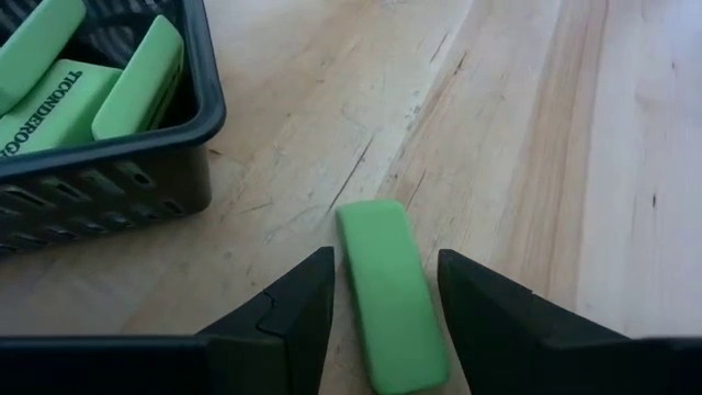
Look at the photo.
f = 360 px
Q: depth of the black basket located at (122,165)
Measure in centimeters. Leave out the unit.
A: 6.7
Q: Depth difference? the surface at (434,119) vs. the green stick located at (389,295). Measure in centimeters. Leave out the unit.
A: 4.5
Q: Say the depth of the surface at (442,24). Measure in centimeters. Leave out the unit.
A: 17.3
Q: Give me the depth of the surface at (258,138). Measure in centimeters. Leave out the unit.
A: 13.1
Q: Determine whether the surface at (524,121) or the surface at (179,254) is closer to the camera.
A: surface at (179,254)
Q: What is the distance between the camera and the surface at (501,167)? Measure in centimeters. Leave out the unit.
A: 13.7
